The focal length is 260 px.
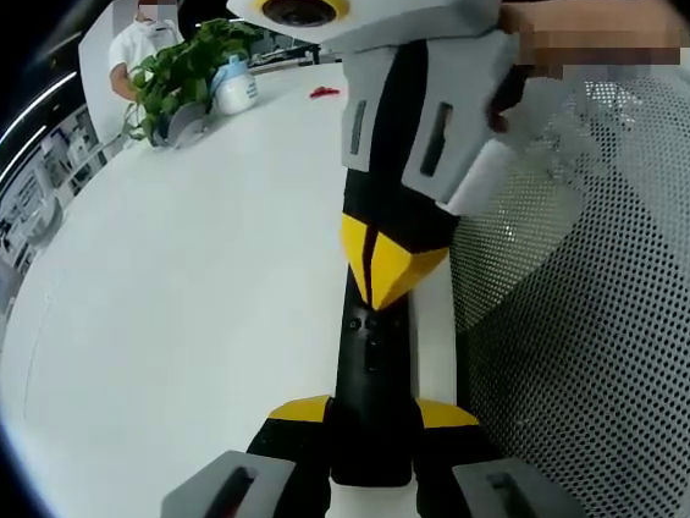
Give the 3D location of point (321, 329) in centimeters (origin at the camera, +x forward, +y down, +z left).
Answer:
(15.3, 4.2, 1.5)

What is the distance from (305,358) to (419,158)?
0.393 ft

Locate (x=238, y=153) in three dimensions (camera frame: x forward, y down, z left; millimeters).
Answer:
(341, -158, 162)

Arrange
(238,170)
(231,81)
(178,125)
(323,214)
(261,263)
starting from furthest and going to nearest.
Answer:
(231,81)
(178,125)
(238,170)
(323,214)
(261,263)

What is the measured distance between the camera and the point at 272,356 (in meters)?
0.143

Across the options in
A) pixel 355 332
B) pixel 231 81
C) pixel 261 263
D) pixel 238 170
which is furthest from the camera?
pixel 231 81

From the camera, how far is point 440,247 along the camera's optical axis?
10.2 cm

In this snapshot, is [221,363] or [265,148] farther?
[265,148]

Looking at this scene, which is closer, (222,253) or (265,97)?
(222,253)

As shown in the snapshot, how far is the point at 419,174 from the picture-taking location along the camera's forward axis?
84 mm

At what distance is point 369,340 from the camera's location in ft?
0.430

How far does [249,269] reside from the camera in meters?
0.190

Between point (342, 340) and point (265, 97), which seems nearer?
point (342, 340)

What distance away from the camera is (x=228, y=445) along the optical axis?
0.351 ft

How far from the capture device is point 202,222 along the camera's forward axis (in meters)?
0.237

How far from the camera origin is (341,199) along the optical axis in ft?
0.768

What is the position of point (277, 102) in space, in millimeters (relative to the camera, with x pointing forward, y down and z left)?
(539, -387, 176)

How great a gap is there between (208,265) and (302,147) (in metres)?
0.208

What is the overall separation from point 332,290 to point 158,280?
0.553 ft

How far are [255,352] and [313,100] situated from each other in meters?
0.546

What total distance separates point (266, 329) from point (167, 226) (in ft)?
0.646

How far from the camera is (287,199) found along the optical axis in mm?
244

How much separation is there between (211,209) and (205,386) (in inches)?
7.35
